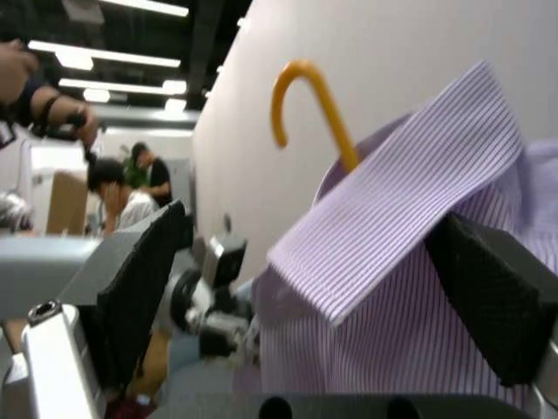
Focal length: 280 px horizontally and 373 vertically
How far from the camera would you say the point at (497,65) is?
About 625 mm.

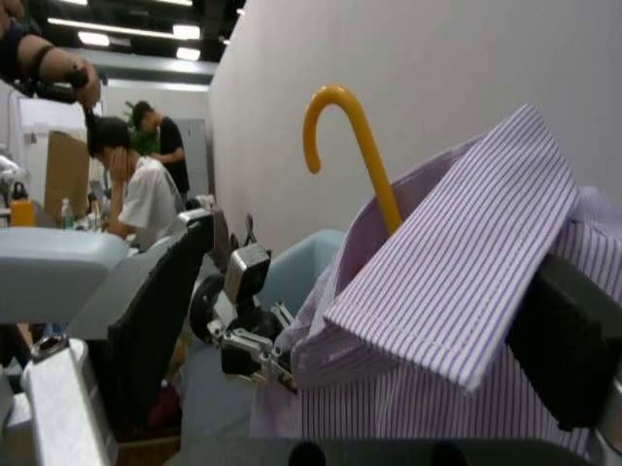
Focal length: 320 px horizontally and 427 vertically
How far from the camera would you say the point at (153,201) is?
About 1656 mm.

